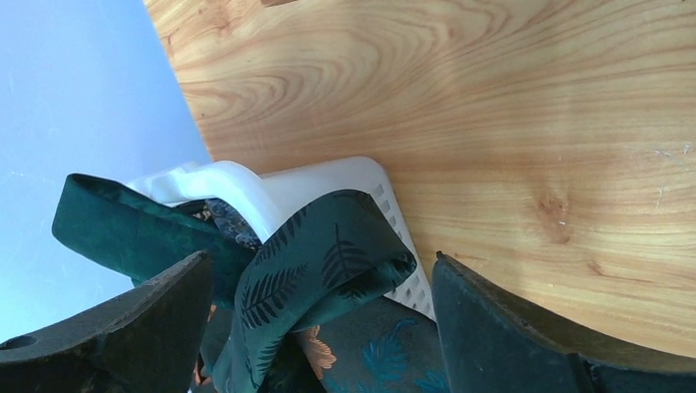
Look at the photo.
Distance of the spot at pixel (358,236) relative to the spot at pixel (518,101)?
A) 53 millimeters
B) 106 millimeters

B

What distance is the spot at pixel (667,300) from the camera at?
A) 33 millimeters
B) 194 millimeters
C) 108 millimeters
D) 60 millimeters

B

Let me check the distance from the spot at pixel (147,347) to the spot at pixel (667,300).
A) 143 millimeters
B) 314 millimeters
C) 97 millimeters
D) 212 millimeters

D

